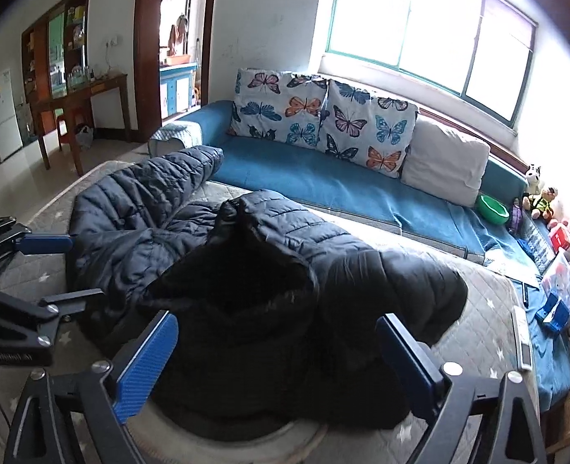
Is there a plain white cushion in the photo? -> Yes, there is.
distance camera the surface at <341, 91>
[centimetres] Just the number. -> 134
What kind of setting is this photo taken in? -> It is an indoor room that looks like a living area in a home.
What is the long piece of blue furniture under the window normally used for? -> It is normally used for sitting or lounging on.
How far is it from the wooden table at <80, 99> over to the spot at <240, 276> in centimetres? Just the number. -> 231
From this vantage point, how far off is the spot at <240, 276> in centimetres? Just the number. -> 21
